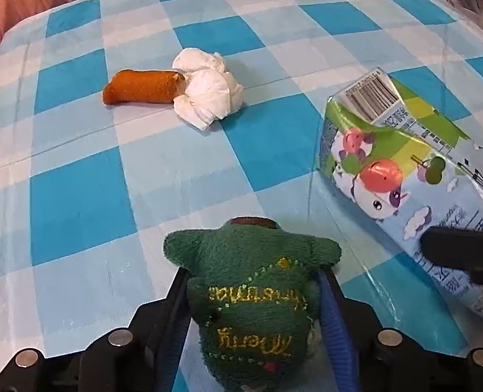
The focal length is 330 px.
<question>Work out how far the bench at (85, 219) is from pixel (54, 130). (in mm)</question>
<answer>72 millimetres</answer>
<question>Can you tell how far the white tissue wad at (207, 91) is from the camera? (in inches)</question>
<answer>6.6 inches</answer>
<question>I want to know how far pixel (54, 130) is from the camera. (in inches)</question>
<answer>6.9 inches</answer>
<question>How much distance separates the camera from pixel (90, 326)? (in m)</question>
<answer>0.118 metres</answer>
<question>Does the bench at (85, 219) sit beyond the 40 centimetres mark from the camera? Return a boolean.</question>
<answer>false</answer>
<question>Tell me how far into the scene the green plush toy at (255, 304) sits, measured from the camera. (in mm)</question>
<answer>97 millimetres</answer>
